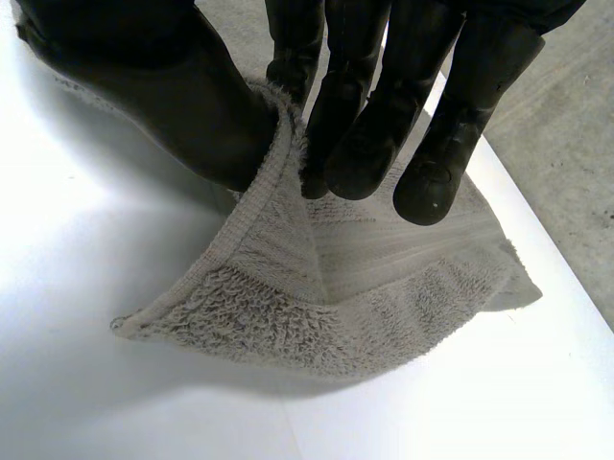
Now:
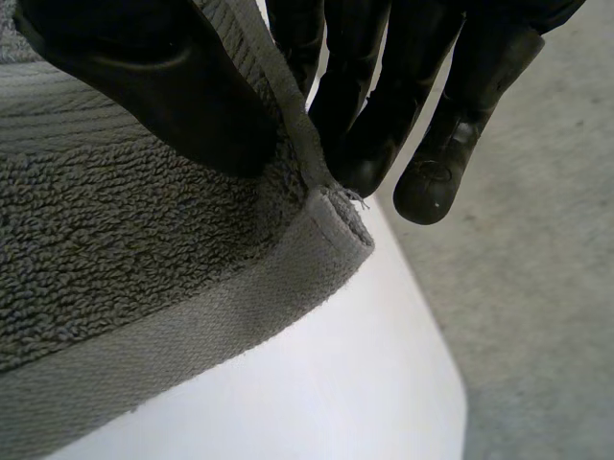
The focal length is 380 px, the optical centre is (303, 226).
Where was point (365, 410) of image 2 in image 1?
out of view
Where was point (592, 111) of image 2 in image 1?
out of view
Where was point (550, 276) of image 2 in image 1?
out of view
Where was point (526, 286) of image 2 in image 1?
out of view
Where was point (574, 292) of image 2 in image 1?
out of view
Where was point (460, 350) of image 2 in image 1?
out of view
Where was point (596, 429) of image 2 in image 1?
out of view
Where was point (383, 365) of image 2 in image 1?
out of view
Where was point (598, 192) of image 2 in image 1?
out of view
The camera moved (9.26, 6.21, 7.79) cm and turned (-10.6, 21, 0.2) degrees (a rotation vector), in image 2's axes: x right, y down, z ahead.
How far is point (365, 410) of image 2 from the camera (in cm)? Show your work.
Match in image 1: out of view, so can't triangulate
Depth ≈ 32.5 cm
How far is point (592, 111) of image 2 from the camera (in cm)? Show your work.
Match in image 1: out of view, so can't triangulate
Depth ≈ 43.2 cm
